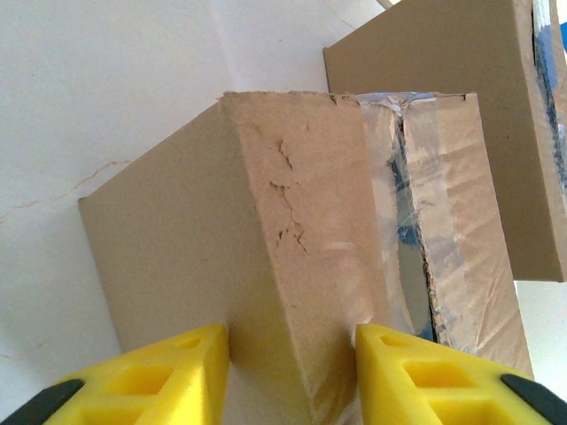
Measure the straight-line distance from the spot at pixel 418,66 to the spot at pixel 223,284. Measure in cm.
25.3 cm
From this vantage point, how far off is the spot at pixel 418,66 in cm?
27.2 cm
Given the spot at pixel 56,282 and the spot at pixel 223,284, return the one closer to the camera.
the spot at pixel 223,284
